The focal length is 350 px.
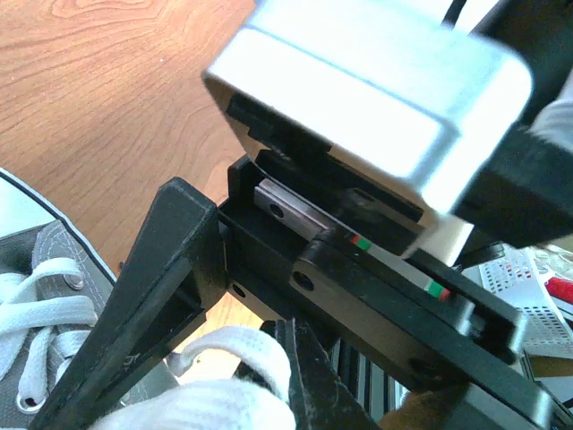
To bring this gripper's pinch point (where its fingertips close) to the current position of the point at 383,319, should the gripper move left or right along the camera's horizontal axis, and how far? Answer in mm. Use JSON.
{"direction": "right", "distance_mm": 24}

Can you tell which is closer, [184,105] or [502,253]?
[184,105]

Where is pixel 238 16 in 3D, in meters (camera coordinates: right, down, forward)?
(-0.057, -0.256, 0.444)

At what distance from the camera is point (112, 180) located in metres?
0.219

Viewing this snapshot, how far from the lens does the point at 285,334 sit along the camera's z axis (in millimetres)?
81

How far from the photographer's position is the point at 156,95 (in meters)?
0.278

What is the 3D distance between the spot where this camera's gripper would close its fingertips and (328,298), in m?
0.017

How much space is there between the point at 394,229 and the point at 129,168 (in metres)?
0.204

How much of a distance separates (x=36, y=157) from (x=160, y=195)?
0.137 m

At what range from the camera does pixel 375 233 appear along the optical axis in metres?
0.083

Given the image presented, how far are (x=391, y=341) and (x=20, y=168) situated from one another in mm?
200

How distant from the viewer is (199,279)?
115 mm

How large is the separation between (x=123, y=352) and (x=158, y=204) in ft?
0.132

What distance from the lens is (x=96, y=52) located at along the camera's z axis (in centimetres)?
25.3

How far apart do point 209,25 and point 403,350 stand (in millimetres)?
402

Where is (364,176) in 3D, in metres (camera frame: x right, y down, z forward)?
(0.014, -0.007, 0.062)

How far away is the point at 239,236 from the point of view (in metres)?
0.120

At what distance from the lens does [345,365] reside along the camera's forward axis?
30.8 cm

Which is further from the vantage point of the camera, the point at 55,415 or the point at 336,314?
the point at 336,314

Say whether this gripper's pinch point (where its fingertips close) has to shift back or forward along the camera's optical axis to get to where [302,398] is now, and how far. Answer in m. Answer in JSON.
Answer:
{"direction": "back", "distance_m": 0.035}

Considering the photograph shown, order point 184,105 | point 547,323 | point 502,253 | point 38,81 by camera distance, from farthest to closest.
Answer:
point 547,323, point 502,253, point 184,105, point 38,81

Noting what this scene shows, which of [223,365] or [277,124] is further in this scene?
[223,365]

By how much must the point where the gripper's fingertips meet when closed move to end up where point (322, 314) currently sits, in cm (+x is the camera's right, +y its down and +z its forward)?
(1.3, -0.1, 2.5)

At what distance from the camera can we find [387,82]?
4.9 centimetres

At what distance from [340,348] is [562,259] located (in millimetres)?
762

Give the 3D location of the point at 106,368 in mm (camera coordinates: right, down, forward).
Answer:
(-41, 35, 80)

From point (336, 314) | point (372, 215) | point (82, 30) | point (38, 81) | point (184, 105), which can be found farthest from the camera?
point (184, 105)
